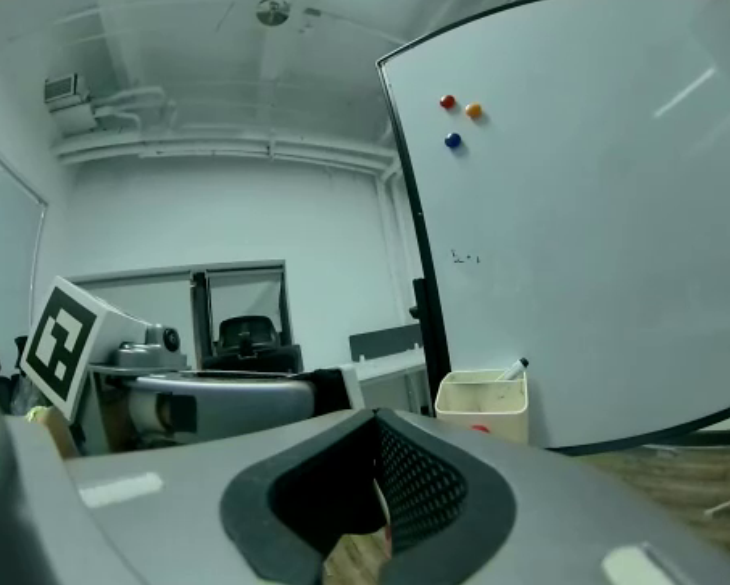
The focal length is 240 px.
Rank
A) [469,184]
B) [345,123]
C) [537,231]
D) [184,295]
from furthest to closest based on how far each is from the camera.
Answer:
[345,123] > [184,295] > [469,184] > [537,231]

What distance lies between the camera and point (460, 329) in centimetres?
37.5

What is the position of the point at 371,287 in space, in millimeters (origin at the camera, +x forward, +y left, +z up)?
(2368, -62, 48)

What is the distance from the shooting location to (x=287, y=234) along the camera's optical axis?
7.030 ft

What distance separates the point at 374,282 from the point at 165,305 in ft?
6.169

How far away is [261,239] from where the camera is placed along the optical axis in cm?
205.0

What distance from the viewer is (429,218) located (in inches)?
16.14

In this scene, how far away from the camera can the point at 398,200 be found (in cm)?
256.8

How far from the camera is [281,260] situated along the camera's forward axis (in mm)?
2093

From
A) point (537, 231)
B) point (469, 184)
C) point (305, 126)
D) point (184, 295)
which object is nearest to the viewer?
point (537, 231)

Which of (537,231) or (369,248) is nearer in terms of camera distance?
(537,231)

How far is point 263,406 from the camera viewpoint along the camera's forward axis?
114 mm

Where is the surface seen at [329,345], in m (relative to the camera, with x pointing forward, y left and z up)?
(2.130, 0.318, -0.472)

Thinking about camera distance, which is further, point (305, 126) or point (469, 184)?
point (305, 126)

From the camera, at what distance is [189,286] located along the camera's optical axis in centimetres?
182.1

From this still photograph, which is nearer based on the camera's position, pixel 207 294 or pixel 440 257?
pixel 440 257

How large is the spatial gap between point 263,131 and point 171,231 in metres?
1.153

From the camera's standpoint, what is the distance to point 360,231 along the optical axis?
7.936 ft

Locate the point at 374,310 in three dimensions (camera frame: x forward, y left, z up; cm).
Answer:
(234.8, -9.3, -17.2)

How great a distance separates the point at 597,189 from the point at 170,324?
2459 mm

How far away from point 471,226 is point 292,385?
1.181ft

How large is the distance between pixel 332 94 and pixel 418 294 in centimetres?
269.3

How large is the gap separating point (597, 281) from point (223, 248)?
2285 millimetres
